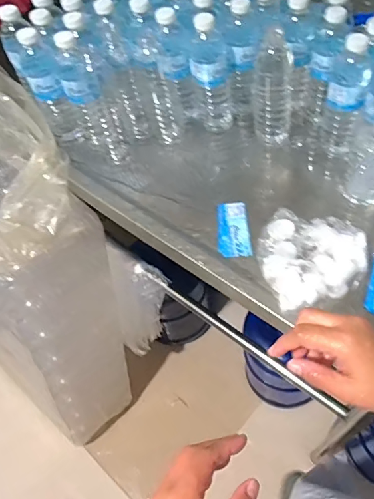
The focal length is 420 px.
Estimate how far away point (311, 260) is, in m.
0.613
